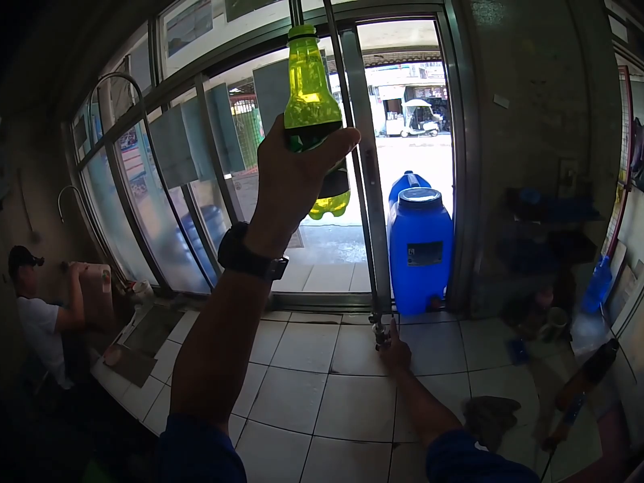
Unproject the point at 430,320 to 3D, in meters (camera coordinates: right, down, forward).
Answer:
(0.364, 0.271, 0.751)

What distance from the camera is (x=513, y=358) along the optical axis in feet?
1.57

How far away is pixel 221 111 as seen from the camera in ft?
2.12

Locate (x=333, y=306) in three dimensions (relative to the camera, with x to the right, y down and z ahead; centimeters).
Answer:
(4.2, 24.2, 89.7)

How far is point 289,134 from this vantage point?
21.2 cm

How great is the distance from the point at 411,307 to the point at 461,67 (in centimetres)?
71.0

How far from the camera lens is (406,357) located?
0.59 meters

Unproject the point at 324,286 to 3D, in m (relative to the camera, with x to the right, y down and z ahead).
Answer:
(0.010, 0.188, 1.033)

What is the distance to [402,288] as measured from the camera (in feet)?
2.36

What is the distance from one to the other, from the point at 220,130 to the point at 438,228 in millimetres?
700

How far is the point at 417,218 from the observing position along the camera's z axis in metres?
0.61

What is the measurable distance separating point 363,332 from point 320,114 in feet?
2.37

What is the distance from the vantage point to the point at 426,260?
25.10 inches

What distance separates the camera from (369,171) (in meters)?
0.63

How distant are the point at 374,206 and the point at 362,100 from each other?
299 mm

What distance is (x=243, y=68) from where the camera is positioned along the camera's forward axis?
576 millimetres
